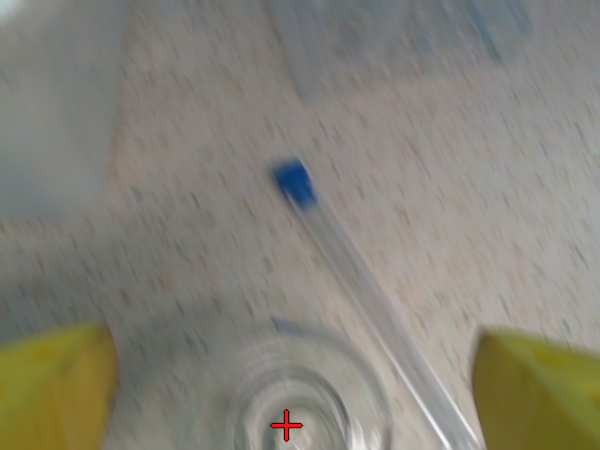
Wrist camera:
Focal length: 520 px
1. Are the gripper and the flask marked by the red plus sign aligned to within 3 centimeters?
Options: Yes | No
No
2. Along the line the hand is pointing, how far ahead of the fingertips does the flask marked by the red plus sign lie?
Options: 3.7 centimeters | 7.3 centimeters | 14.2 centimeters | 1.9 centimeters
3.7 centimeters
